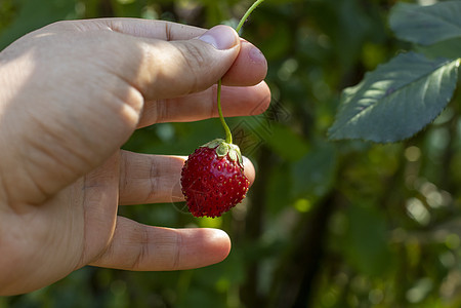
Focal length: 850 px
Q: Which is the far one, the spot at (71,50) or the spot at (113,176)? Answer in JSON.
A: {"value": "spot at (113,176)"}
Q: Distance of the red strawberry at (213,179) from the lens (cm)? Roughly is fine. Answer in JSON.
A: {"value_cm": 33}
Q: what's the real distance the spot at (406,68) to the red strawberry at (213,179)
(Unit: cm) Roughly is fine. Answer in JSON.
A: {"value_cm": 9}
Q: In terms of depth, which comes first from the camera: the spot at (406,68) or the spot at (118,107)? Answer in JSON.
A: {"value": "spot at (118,107)"}
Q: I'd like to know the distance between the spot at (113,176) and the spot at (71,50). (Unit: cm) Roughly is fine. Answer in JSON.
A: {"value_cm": 7}
